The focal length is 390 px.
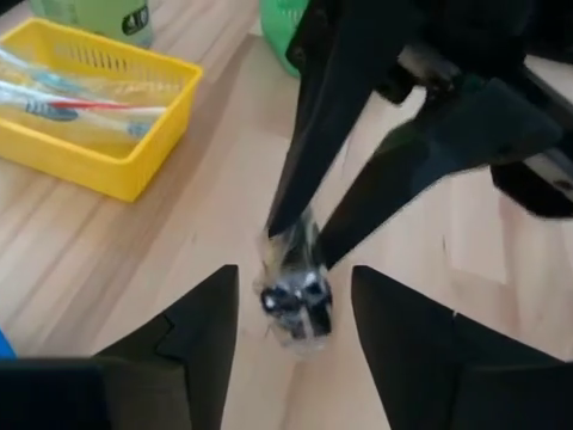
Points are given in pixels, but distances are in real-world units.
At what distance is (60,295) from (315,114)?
199mm

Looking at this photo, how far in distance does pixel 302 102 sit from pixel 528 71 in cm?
7.3

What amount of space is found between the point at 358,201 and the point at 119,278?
0.577ft

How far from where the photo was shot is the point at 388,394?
0.279 feet

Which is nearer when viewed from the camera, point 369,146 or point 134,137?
point 134,137

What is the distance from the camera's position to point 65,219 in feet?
0.84

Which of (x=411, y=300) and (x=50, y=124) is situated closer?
(x=411, y=300)

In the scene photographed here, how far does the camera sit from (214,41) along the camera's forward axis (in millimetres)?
415

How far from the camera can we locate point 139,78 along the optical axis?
0.31m

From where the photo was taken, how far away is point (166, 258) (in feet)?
0.82

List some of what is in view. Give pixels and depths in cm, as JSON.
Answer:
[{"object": "yellow tray", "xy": [104, 171], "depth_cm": 23.8}]

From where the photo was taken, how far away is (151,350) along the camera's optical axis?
0.199 ft

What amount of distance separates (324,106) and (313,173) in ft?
0.06

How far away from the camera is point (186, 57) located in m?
0.39

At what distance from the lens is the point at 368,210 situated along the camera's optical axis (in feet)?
0.40

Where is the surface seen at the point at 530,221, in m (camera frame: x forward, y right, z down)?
(0.324, 0.197, 0.005)

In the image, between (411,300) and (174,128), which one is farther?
(174,128)

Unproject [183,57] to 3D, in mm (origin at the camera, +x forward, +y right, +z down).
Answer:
(388, -106, -160)
